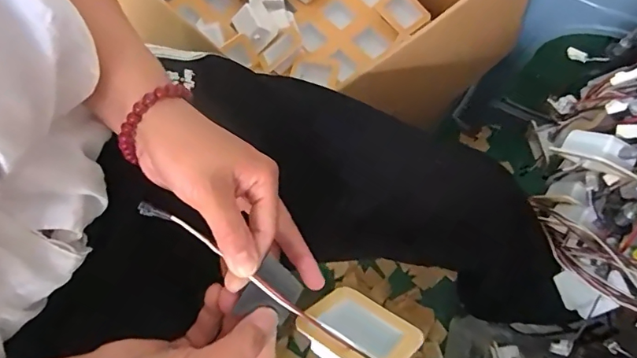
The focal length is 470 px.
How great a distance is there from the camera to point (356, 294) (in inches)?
14.79

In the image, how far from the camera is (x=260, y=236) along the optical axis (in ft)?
0.998

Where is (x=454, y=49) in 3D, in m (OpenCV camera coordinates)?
(0.178, -0.168, 0.598)

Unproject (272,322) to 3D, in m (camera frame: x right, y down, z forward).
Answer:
(-0.028, 0.088, 0.290)

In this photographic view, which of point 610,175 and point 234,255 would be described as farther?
point 610,175

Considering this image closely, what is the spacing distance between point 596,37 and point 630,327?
1.396 feet

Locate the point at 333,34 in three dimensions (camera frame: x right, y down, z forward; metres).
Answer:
(0.026, -0.246, 0.792)

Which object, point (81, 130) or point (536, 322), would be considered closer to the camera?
point (81, 130)

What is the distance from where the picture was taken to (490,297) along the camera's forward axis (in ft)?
2.437

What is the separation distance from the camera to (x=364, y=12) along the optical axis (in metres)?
0.795

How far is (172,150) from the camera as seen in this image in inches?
11.29

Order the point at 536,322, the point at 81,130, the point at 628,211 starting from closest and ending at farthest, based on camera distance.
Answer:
the point at 81,130, the point at 628,211, the point at 536,322

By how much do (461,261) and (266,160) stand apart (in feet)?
1.730

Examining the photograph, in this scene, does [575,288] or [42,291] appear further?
[575,288]

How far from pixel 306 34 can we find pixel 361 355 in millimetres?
597

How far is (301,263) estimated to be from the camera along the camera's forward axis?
344mm

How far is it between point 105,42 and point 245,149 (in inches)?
4.36

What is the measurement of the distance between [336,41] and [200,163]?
21.72 inches

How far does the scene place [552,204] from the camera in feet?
1.776

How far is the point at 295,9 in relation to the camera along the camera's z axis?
2.658 feet

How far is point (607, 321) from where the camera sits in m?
0.677

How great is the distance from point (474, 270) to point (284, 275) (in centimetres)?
52.3

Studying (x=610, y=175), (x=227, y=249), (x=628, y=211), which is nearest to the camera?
(x=227, y=249)
